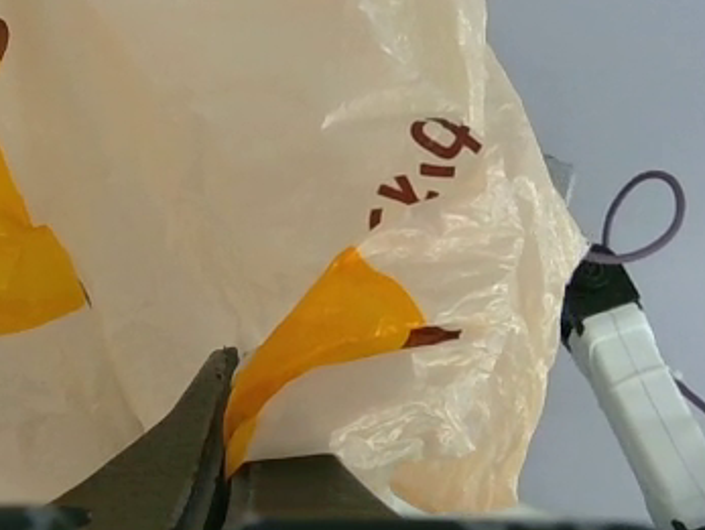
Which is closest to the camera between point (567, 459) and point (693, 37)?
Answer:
Point (693, 37)
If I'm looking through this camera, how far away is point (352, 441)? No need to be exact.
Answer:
103 millimeters
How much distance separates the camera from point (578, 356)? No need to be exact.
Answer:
675 millimeters
